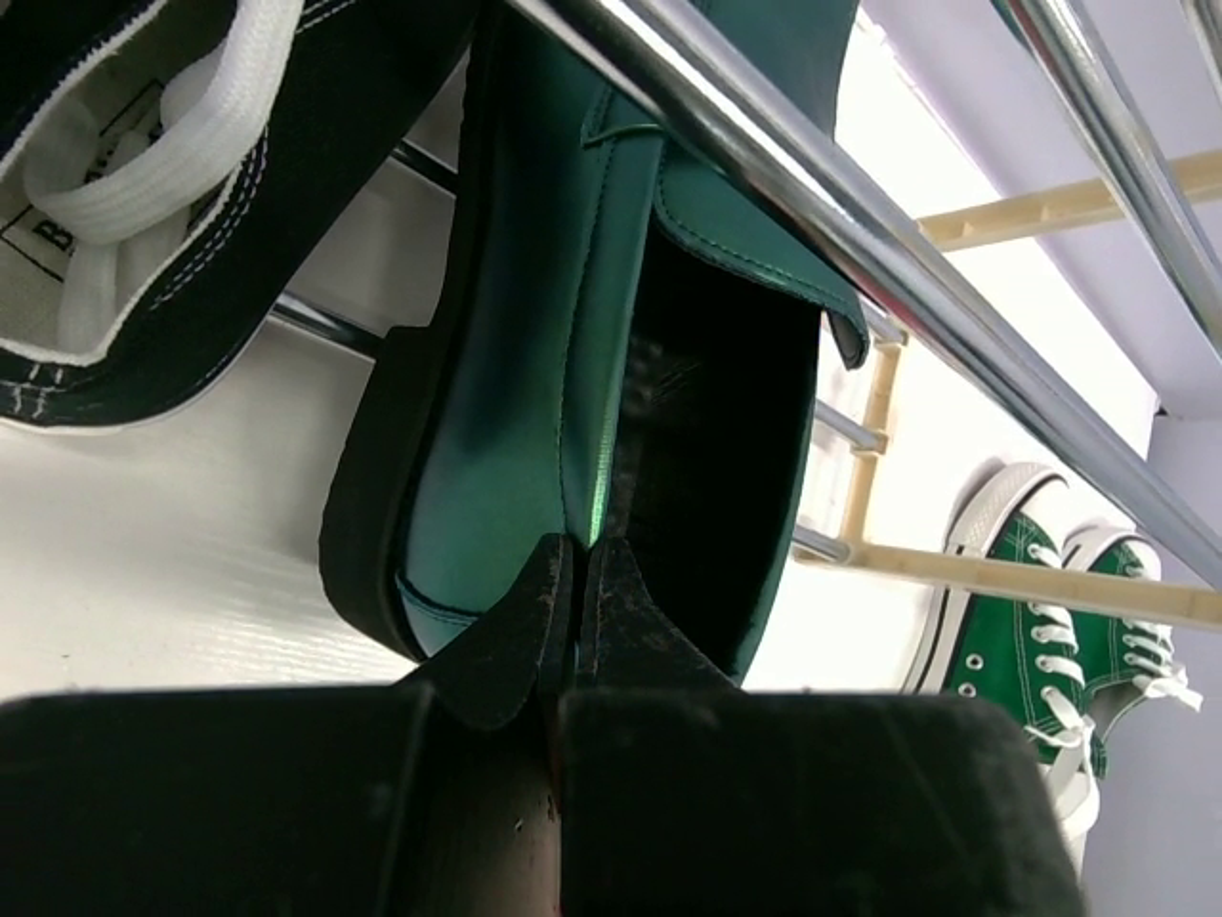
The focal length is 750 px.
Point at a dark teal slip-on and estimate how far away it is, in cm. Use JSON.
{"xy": [608, 381], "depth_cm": 13.7}
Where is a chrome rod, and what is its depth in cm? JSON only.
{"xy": [1058, 29], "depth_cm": 11.5}
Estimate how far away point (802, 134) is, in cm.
7.3
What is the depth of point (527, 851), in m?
0.065
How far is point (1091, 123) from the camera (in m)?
0.130
